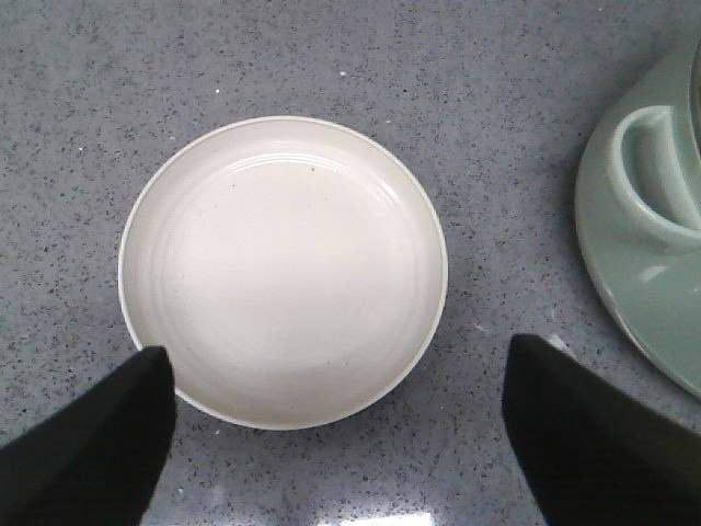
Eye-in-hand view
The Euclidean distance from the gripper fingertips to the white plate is 23.4cm.
